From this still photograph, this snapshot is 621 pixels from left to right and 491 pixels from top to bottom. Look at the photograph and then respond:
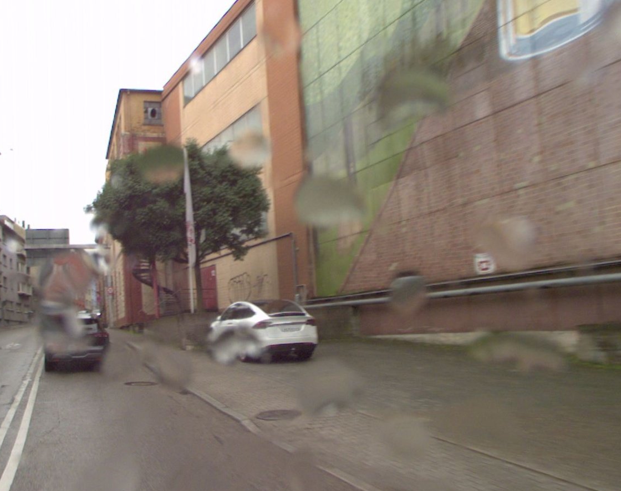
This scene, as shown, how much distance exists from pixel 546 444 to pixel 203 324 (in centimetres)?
1363

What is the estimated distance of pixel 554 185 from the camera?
16488 mm

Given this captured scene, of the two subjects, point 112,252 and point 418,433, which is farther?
point 112,252

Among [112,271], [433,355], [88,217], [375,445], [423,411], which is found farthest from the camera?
[112,271]

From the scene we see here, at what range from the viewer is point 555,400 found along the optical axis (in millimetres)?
9857

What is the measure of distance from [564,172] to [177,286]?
24.5 meters

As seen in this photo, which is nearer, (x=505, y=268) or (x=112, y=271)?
(x=505, y=268)

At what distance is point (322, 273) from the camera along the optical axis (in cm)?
2391

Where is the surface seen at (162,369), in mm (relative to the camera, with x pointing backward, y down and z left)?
(-14018, 3321, 4061)

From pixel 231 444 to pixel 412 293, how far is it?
14.1m

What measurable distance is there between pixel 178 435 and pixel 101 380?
6.90 meters

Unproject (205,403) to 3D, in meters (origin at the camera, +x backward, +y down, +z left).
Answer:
(-9.23, 2.77, 1.87)

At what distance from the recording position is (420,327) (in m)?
19.3

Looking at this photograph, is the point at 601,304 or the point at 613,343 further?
the point at 601,304

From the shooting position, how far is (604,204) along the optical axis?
15.5m

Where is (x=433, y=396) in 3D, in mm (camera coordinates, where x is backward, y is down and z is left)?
(-9918, 2627, -2042)

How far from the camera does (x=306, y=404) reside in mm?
8975

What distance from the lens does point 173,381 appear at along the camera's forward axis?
38.9ft

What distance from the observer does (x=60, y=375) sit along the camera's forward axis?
1282cm

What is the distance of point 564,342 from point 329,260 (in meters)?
9.94

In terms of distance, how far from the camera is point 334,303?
74.6 ft

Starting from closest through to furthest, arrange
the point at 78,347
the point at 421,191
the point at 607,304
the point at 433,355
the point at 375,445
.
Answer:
1. the point at 375,445
2. the point at 78,347
3. the point at 607,304
4. the point at 433,355
5. the point at 421,191

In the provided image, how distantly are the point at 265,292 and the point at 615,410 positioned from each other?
19.0m
